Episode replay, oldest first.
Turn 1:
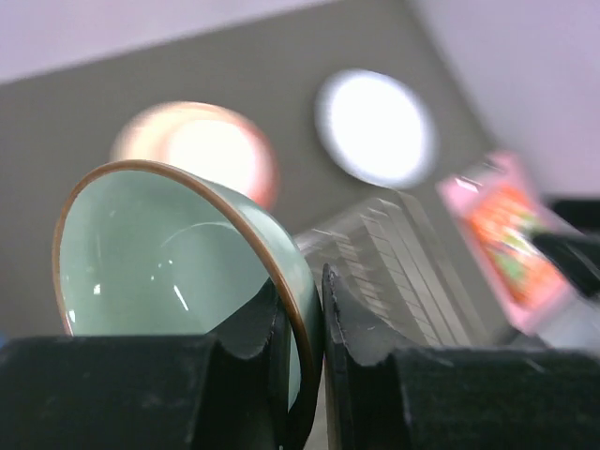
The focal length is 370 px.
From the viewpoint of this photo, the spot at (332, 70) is 65.6 cm away.
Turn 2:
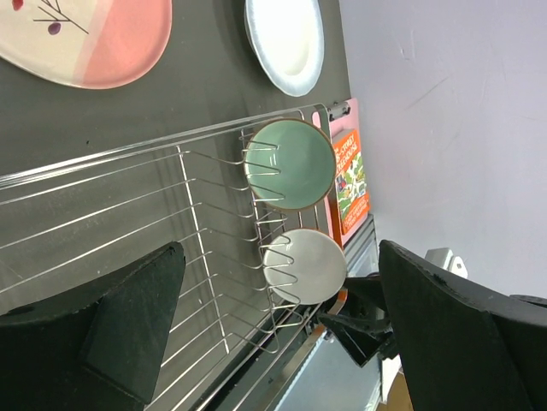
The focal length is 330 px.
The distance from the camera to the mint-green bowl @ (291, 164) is 43.3 cm.
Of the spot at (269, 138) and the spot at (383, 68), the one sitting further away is the spot at (383, 68).
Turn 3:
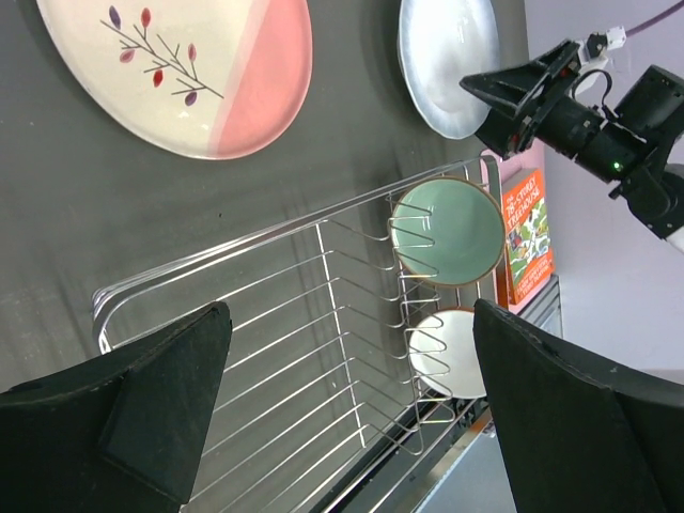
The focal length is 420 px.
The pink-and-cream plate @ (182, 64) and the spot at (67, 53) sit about 7.5 cm from each other.
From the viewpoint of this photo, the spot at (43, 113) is 26.4 cm away.
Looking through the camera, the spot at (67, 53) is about 26.1 cm away.
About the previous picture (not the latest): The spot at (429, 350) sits 9.7 cm from the camera.
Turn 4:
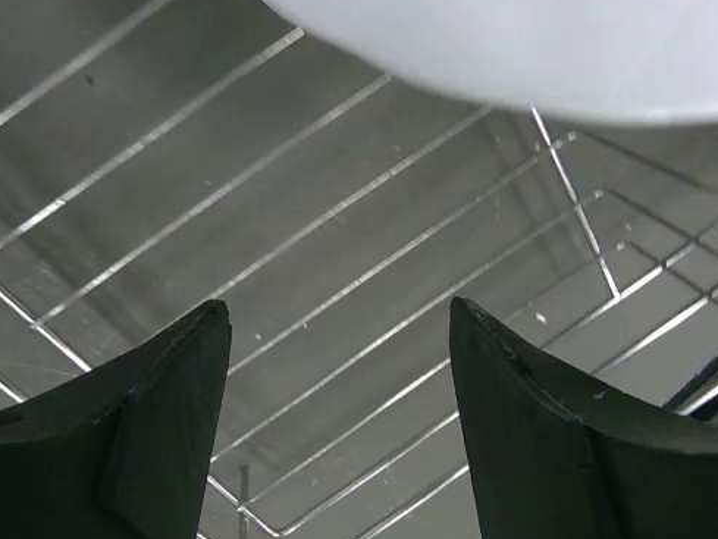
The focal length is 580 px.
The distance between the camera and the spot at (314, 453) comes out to 28.8 cm.
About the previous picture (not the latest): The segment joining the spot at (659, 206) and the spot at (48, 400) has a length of 51.3 cm.
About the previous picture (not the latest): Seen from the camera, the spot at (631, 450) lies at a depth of 6.4 cm.
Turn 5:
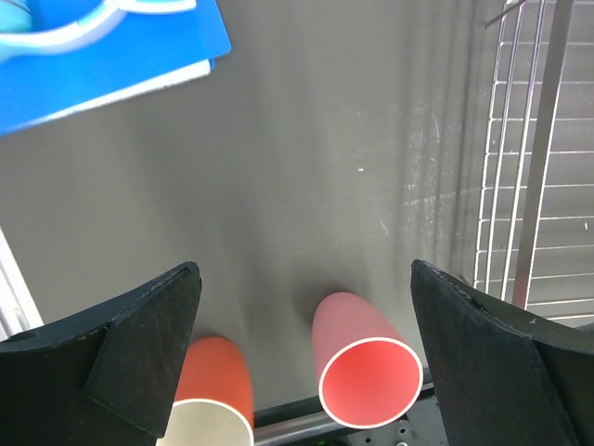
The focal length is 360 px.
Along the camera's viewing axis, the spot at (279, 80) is 30.3 cm out.
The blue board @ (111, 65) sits 28.2 cm from the camera.
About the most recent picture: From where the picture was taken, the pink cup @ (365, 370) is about 31.4 cm away.
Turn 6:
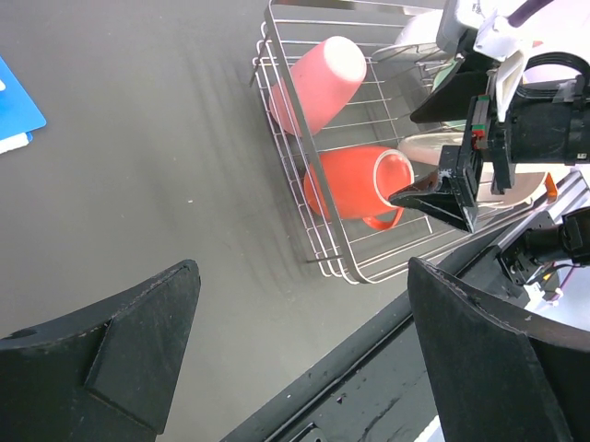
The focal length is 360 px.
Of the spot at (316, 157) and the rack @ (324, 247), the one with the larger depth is the rack @ (324, 247).
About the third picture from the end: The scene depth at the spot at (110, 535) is 7.6 cm.
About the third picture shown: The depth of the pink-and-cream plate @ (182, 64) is 31.3 cm.
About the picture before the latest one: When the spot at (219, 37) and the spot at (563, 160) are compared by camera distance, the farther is the spot at (563, 160).
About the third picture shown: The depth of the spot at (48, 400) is 6.4 cm.
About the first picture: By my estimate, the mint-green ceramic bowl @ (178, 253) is 18.1 cm from the camera.
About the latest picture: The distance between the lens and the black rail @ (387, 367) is 45.1 cm.
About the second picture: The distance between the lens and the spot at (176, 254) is 13.9 cm.
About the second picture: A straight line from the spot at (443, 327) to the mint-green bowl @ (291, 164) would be 35.6 cm long.
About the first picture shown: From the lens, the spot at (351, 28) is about 69.4 cm away.
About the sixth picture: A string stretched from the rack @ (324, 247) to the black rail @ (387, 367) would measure 17.1 cm.
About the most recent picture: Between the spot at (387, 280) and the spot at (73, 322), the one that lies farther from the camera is the spot at (387, 280).
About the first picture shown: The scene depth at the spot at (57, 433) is 2.9 cm.
